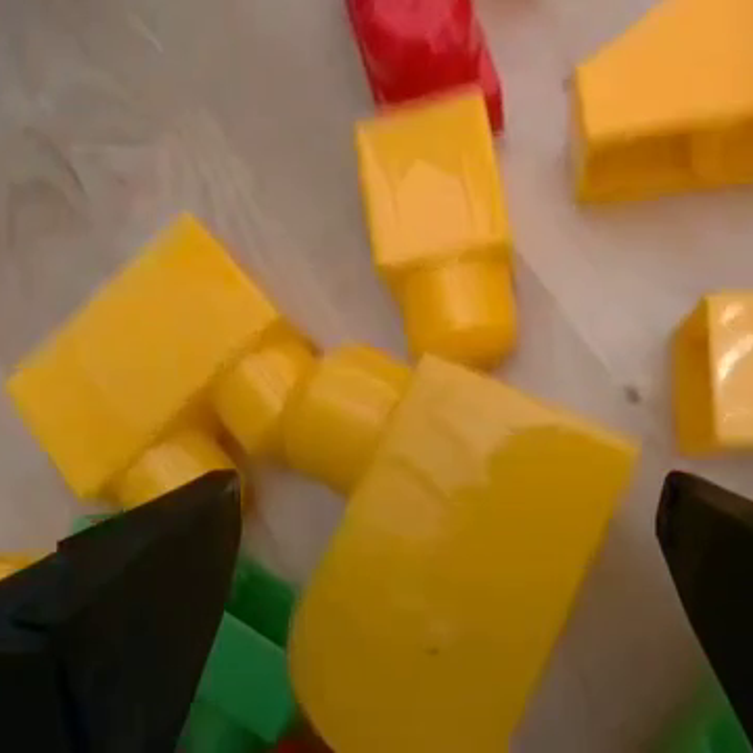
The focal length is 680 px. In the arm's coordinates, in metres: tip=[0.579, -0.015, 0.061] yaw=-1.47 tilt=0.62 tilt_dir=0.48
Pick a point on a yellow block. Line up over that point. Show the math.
Yellow block: at (442, 555)
Spot straight below the gripper: (458, 495)
Error right in the image ≈ -0.002 m
Error up in the image ≈ -0.010 m
Image right, in the arm's axes = (cos(yaw), sin(yaw)) = (cos(-1.47), sin(-1.47)) = (0.101, -0.995)
Image up, in the arm's axes = (-sin(yaw), cos(yaw)) = (0.995, 0.101)
Move = error right × image right + error up × image up = -0.002 × (0.101, -0.995) + (-0.010) × (0.995, 0.101) = (-0.010, 0.001) m
Goal = tip + move = (0.579, -0.015) + (-0.010, 0.001) = (0.569, -0.014) m
Distance to move = √((-0.010)² + 0.001²) = 0.010 m
Lined up before the move (within 0.02 m)? 0.010 < 0.02, so yes
